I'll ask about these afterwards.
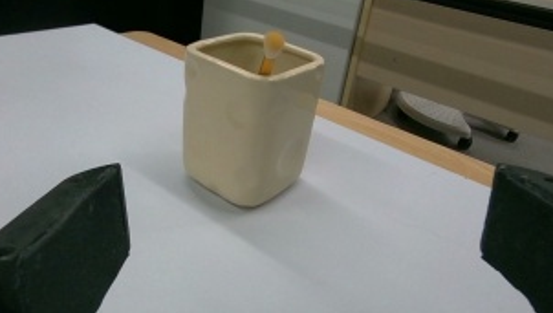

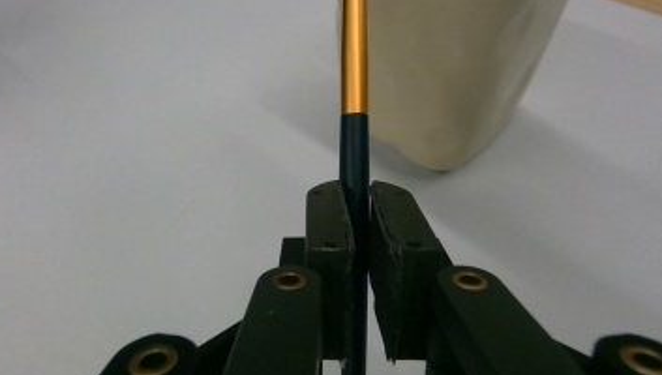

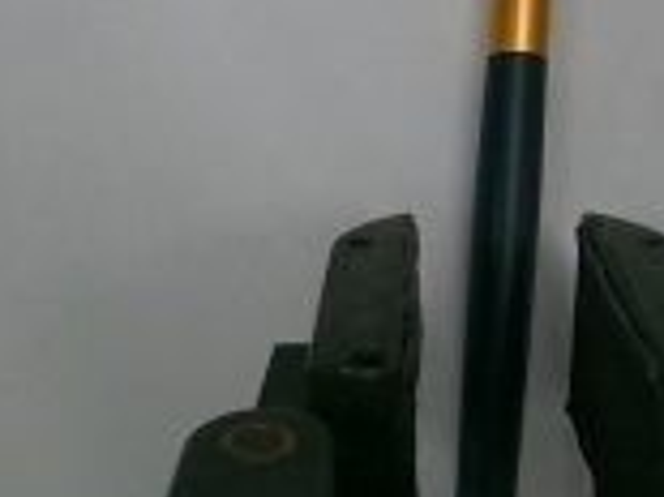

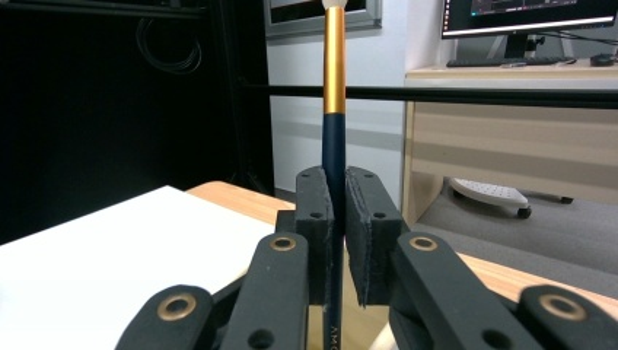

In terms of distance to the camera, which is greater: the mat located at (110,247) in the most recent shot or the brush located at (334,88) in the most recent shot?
The mat
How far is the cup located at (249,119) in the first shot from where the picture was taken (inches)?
9.9 inches
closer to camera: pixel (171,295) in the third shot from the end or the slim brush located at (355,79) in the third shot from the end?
The slim brush located at (355,79) in the third shot from the end
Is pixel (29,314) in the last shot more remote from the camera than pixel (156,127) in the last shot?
No
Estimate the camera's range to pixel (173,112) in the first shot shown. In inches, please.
16.5 inches
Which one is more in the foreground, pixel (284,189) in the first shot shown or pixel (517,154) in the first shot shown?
Pixel (284,189) in the first shot shown
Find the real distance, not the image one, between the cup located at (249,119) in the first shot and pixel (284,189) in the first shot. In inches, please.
3.7 inches
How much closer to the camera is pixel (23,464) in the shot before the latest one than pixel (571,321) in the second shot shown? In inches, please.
2.1 inches
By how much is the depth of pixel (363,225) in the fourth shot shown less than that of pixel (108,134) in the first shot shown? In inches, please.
11.3 inches
